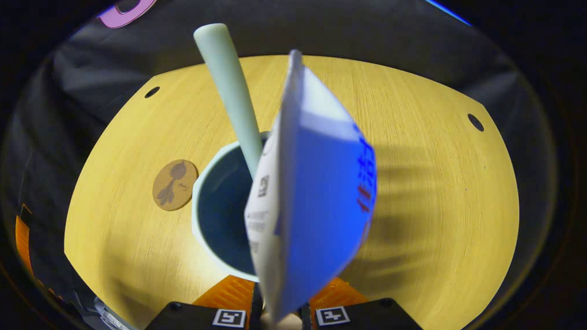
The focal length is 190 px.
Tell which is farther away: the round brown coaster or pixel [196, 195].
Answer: the round brown coaster
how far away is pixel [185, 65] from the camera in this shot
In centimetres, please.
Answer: 45.9 cm
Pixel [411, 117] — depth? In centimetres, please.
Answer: 24.9 cm
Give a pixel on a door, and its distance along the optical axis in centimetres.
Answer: No door in view, so I can't say.
